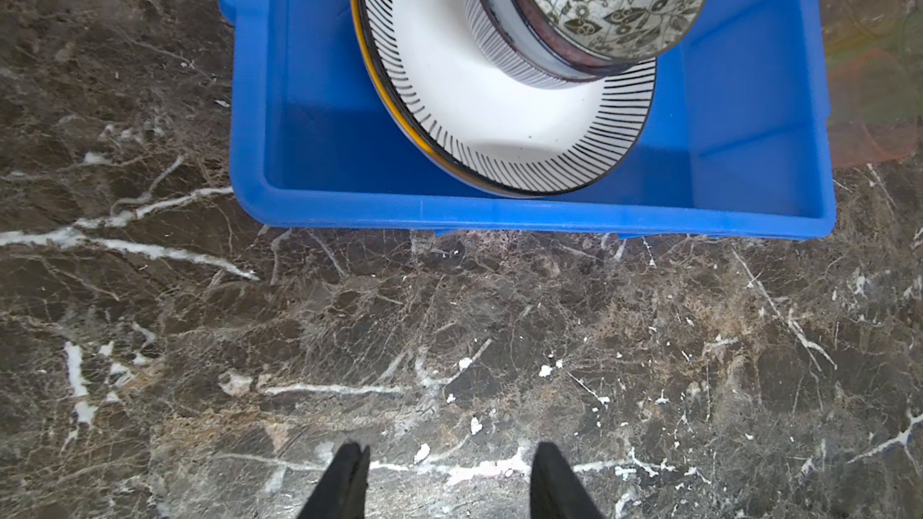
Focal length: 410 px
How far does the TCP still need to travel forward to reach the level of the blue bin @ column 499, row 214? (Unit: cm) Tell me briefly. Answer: 10.9 cm.
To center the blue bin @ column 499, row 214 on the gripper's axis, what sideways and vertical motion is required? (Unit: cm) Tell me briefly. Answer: About 2.6 cm to the right and 1.2 cm up.
